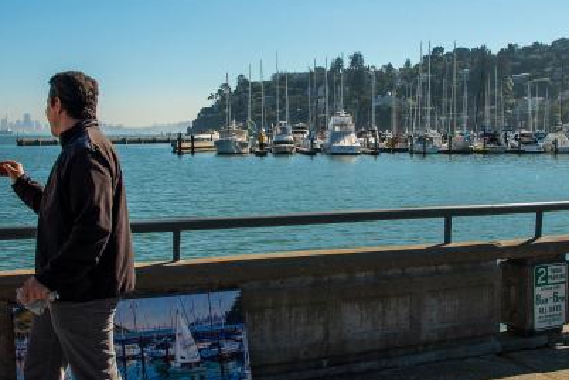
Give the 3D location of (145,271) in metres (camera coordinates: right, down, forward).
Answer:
(-0.95, 0.56, 5.59)

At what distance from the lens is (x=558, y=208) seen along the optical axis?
7074 millimetres

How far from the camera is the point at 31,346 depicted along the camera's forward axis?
446 cm

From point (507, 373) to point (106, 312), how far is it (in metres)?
3.57

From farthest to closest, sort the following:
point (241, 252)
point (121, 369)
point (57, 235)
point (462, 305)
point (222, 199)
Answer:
1. point (222, 199)
2. point (241, 252)
3. point (462, 305)
4. point (121, 369)
5. point (57, 235)

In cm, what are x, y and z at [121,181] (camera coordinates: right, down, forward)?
(-86, -4, 430)

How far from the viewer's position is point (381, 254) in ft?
21.0

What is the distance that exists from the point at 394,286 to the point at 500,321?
4.25 feet

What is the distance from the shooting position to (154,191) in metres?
65.5

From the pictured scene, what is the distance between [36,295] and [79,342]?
40cm

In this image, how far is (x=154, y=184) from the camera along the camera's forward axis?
74662 mm

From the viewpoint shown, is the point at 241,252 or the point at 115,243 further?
the point at 241,252

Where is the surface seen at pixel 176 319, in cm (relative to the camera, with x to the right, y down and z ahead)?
(-75, 90, 566)

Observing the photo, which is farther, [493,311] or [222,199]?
[222,199]

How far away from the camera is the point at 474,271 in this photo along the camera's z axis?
22.6 feet

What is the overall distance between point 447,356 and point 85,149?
3.93m

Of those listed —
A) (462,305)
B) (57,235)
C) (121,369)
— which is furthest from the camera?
(462,305)

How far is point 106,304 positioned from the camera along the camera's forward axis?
4238 millimetres

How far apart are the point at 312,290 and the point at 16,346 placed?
7.09 ft

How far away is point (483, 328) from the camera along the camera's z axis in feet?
22.7

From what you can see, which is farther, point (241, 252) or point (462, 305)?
point (241, 252)

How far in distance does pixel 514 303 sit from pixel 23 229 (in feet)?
13.9

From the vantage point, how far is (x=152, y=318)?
18.3 ft
